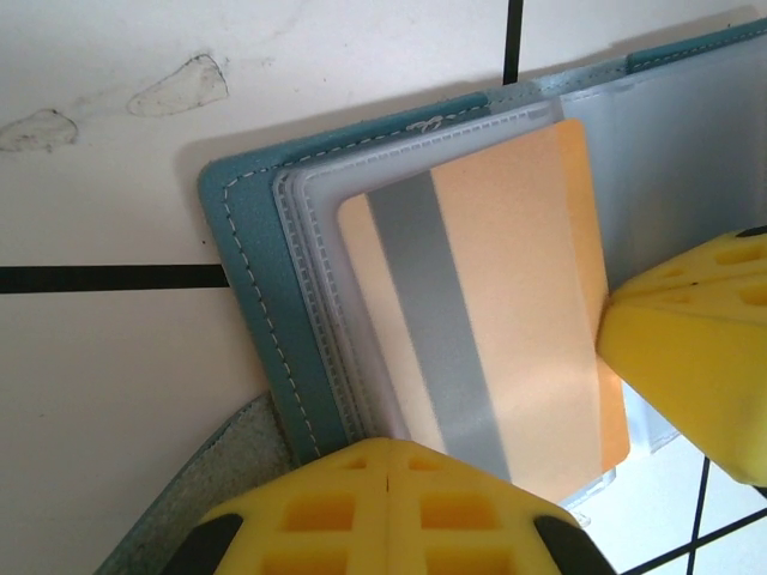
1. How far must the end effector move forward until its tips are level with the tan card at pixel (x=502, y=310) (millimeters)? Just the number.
14
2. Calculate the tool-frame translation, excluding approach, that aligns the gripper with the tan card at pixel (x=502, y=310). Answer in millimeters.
right 23 / up 27
